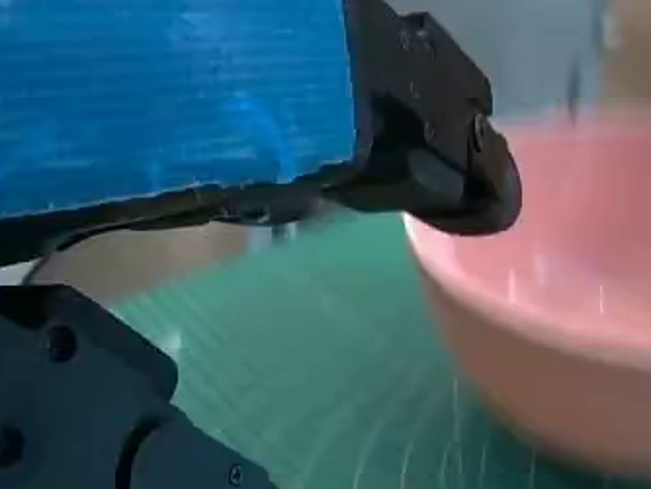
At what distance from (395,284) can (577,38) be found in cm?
85.2

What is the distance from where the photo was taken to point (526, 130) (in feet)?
1.256

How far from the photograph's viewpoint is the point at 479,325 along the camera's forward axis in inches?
9.81

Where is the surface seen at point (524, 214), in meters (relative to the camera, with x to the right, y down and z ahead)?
(0.101, -0.015, 0.385)

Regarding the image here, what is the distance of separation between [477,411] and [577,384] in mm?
106

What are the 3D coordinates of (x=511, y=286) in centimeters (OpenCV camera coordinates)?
(9.2, 2.1, 37.4)

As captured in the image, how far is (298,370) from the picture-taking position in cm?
37.1

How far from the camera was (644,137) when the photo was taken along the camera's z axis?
38.0 cm

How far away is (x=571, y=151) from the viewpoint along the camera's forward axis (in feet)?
1.269

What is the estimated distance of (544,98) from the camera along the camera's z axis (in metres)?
1.185

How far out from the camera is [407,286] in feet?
1.414

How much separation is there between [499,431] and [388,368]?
0.066m

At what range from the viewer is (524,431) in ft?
0.919

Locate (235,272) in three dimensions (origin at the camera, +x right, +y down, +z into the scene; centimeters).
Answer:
(-5.3, 1.7, 45.7)

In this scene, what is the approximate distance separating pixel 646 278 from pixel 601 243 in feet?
0.094

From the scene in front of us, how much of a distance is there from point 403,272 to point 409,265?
0.010 meters

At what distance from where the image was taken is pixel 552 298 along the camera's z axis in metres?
0.381

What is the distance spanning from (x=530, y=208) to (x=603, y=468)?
0.504ft
